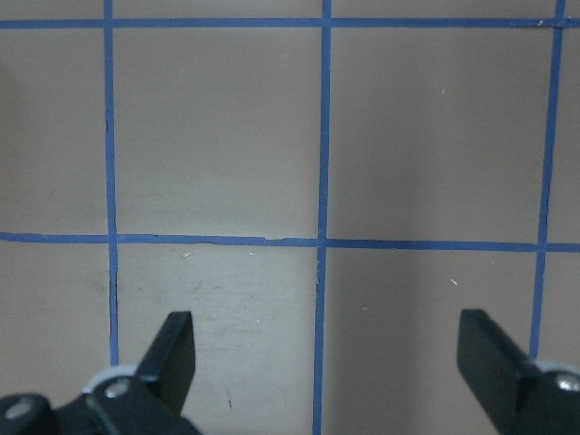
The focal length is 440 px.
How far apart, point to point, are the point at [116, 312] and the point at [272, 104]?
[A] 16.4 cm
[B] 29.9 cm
B
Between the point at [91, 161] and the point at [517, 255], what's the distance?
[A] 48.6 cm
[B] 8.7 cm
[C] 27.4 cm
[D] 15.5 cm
A
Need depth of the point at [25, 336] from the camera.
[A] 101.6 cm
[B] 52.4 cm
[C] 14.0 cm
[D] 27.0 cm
B
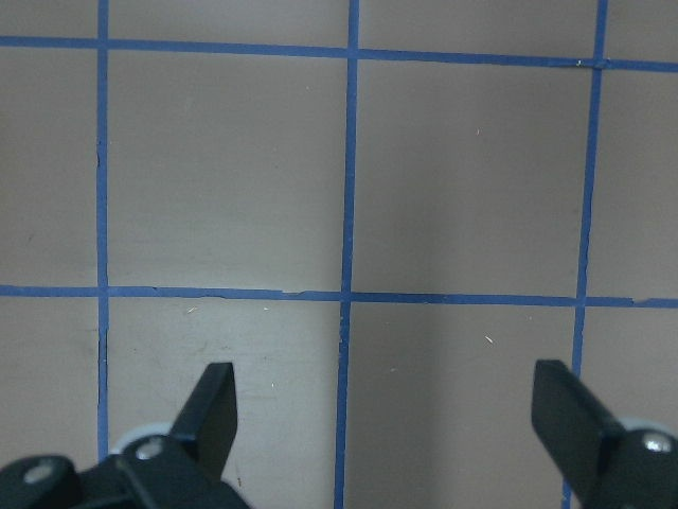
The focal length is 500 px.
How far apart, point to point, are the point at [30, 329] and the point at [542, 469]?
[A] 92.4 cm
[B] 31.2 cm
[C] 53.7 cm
C
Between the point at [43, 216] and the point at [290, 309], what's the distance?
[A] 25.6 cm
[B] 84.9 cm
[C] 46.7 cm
A
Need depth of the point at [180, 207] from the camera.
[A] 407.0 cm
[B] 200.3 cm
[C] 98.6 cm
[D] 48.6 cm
D
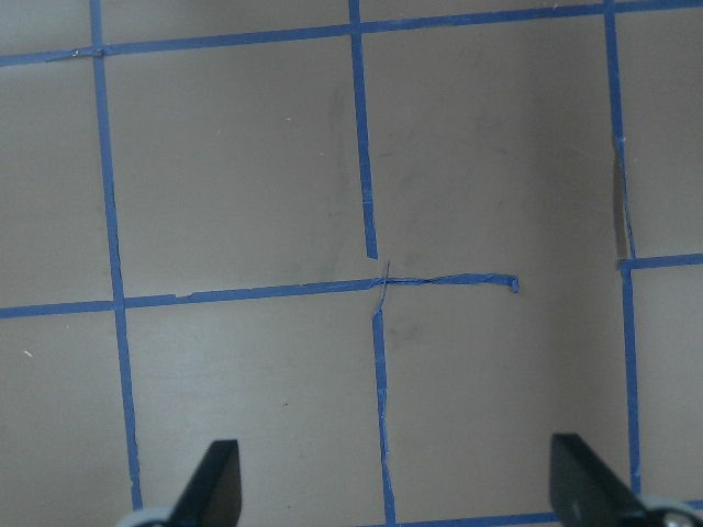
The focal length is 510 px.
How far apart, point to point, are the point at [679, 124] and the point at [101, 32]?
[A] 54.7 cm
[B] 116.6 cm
A
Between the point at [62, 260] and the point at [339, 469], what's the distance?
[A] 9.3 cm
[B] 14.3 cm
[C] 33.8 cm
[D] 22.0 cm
C
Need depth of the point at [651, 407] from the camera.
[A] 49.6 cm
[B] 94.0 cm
A
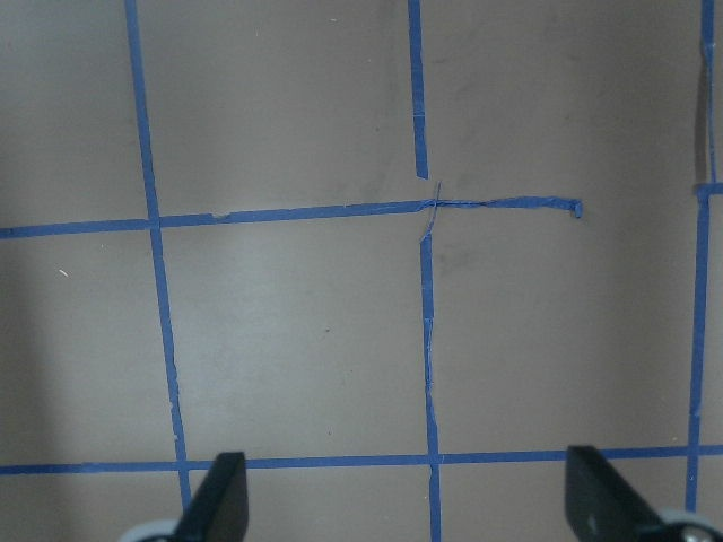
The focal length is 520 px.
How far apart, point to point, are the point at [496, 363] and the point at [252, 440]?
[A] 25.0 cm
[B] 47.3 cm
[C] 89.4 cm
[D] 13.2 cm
A
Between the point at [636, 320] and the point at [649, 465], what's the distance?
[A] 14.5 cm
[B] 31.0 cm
A
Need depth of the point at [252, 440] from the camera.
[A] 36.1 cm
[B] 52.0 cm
B
